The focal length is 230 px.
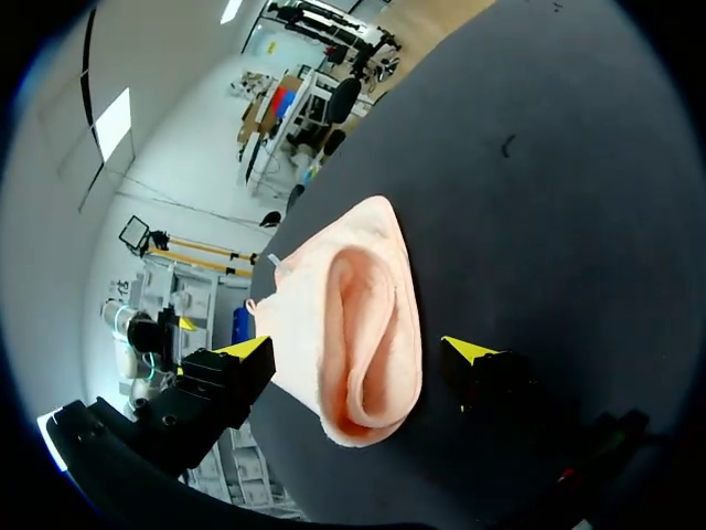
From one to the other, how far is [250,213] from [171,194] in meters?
1.036

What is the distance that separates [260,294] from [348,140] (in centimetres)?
48.8

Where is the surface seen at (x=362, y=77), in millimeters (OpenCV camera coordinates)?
(45, -2062, 2008)

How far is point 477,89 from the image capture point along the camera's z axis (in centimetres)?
13.8

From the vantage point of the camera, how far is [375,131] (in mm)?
267

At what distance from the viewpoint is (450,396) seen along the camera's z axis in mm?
124

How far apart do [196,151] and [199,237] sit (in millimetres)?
1178

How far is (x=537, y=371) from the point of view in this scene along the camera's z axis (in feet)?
0.273

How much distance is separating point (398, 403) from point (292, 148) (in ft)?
10.035

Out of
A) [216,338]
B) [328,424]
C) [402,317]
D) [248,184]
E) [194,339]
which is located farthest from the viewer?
[248,184]

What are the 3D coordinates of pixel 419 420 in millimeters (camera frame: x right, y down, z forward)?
(45, 116, 138)

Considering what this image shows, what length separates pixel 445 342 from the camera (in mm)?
98

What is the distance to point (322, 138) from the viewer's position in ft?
8.702

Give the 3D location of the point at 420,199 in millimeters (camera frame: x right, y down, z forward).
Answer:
(52, -52, 183)

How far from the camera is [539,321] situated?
9.0 centimetres

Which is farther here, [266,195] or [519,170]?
[266,195]

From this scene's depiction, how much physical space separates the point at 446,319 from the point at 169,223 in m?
2.742

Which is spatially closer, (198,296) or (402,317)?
(402,317)

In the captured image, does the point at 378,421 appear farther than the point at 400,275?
No

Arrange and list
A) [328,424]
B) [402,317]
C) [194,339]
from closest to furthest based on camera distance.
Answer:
1. [328,424]
2. [402,317]
3. [194,339]

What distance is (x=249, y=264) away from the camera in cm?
223.0

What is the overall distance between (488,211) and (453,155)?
60 mm

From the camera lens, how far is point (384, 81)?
1.724 m
